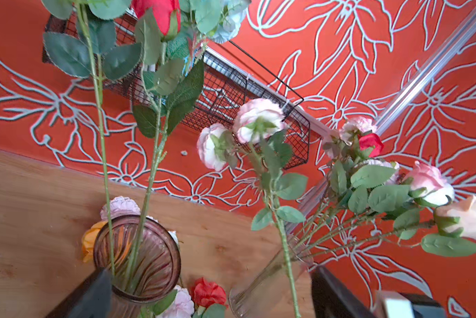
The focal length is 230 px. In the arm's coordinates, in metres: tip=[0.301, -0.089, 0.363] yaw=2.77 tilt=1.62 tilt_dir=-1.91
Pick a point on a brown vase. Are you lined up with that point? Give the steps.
Brown vase: at (149, 261)
Going straight down, the gripper lands: below the image
Error right in the image ≈ 0.016 m
Error up in the image ≈ 0.143 m
Image right, in the arm's axes = (cos(yaw), sin(yaw)) = (cos(2.77), sin(2.77)) = (-0.932, 0.363)
Image up, in the arm's axes = (-sin(yaw), cos(yaw)) = (-0.363, -0.932)
Move = error right · image right + error up · image up = 0.016 · (-0.932, 0.363) + 0.143 · (-0.363, -0.932) = (-0.067, -0.127) m
New position = tip + move = (0.301, -0.089) + (-0.067, -0.127) = (0.234, -0.216) m
Distance to move = √((-0.067)² + (-0.127)²) = 0.144 m
Lined up (within 0.02 m)? 0.144 ≥ 0.02, so no
